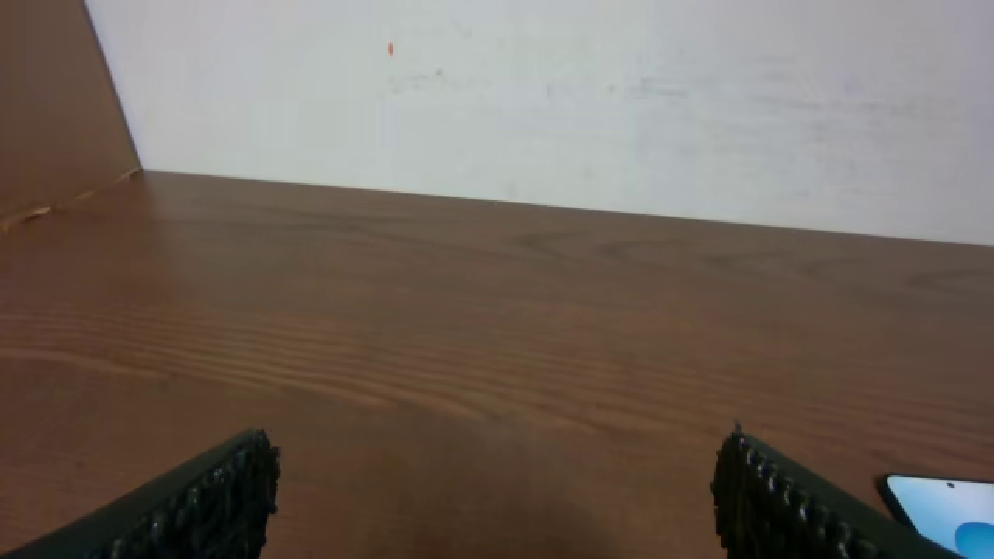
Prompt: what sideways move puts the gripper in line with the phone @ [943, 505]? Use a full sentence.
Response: The left/right gap between the gripper fingers and the phone @ [943, 505] measures 23.9 centimetres right.

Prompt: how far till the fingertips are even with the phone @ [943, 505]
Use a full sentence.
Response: Looking down the gripper's axis, the fingertips are behind the phone @ [943, 505] by 11.9 centimetres.

